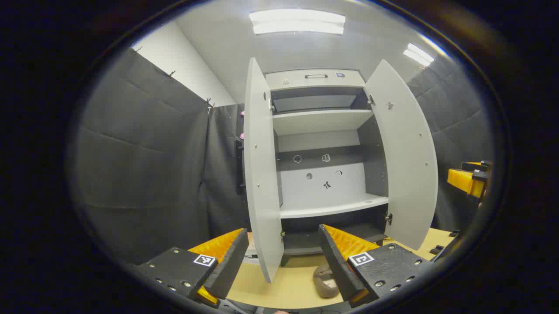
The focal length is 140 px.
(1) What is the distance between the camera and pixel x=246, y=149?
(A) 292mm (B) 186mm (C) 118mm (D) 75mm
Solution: (A)
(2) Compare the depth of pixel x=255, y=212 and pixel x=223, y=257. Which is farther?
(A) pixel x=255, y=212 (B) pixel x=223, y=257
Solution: (A)
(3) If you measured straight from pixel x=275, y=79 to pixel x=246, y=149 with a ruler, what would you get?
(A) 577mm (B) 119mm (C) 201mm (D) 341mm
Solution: (A)
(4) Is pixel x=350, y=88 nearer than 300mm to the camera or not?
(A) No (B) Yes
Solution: (A)
